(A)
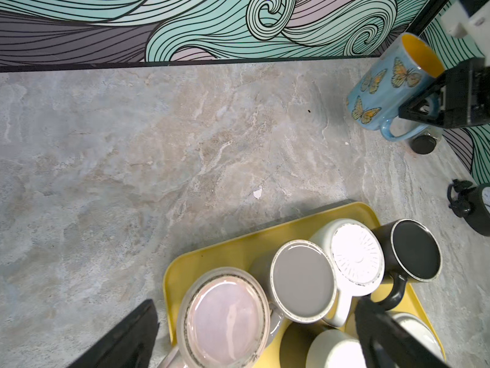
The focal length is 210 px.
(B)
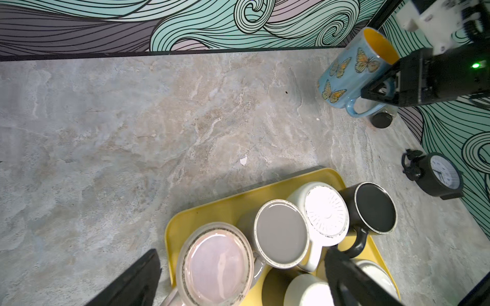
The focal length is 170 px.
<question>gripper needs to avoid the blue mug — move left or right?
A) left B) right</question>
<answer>A)</answer>
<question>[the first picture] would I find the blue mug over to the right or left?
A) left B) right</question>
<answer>B)</answer>
